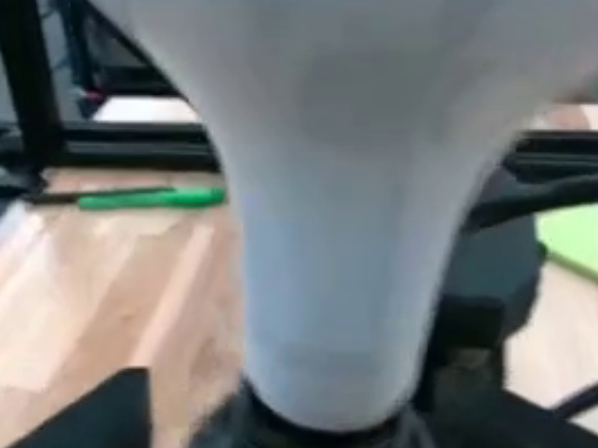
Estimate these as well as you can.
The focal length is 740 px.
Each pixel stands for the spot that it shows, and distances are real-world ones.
The distance from the point at (228,278) to the point at (162,242) is 79 millimeters.
The distance from the point at (21,335) to the point at (192,219) is 184 millimeters.
The distance from the point at (546,228) to the point at (299,446) is 488 millimeters.
